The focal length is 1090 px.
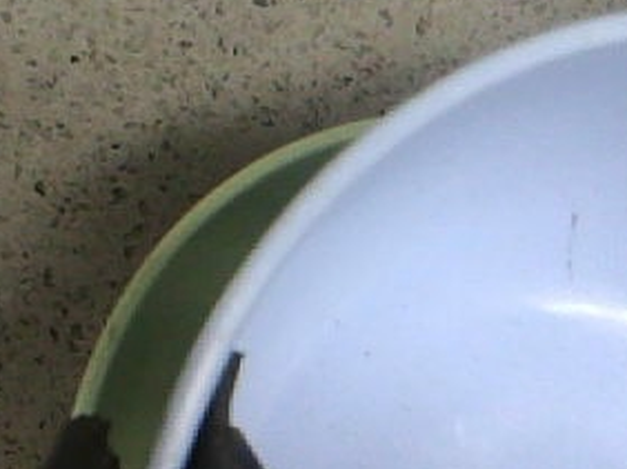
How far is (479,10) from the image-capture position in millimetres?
264

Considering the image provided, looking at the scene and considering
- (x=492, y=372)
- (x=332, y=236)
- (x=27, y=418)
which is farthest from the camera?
(x=27, y=418)

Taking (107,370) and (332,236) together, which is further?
(107,370)

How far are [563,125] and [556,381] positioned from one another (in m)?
0.04

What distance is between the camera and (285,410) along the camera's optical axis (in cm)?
15.2

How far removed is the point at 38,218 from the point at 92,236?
11 mm

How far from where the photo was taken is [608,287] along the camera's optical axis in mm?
169

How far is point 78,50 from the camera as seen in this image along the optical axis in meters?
0.23

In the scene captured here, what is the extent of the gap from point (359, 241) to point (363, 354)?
1.8cm

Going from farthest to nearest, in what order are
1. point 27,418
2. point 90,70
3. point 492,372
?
point 90,70 > point 27,418 > point 492,372

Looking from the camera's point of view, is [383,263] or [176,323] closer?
[383,263]

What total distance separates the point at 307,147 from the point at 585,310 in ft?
0.18

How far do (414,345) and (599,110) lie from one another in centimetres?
4.1

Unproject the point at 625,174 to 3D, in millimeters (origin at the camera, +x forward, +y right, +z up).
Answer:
(158, 42, 8)

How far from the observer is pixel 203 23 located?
0.24 m

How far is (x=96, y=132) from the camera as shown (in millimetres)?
223

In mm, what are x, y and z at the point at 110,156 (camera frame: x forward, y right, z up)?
(223, -42, 16)

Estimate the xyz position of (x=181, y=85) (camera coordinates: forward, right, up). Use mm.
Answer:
(233, -28, 32)

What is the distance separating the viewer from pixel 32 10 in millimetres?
225

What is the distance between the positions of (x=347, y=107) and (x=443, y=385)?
0.320 feet

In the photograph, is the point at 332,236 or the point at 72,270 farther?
the point at 72,270

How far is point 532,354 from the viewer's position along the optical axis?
0.549ft

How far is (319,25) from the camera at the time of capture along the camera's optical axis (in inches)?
9.78
